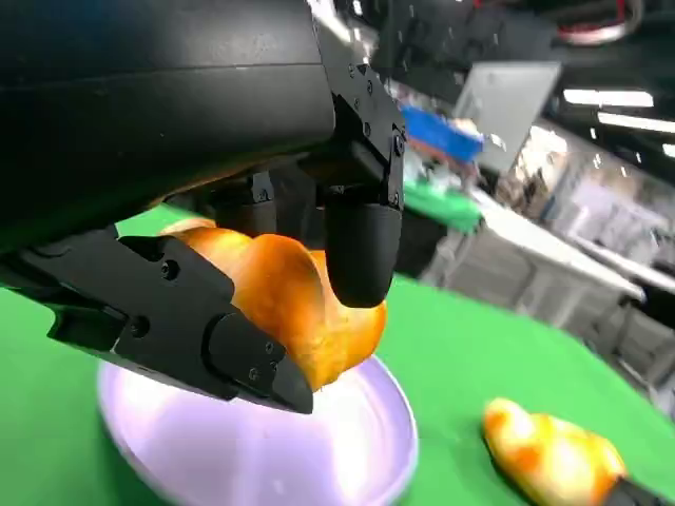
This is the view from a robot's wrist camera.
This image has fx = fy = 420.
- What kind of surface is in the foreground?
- It is a flat, bright green surface, like a tabletop.
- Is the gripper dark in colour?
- Yes, it's black.
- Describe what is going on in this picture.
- A black robotic gripper holds an orange and yellow bread-like item above a pale, round plate. A similar item lies to the right on the green surface. The background is a blurry indoor room with bright lights and assorted equipment.
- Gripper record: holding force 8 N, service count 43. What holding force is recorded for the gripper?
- 8 N
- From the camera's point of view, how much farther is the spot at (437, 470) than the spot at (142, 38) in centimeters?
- ~22.4 centimetres
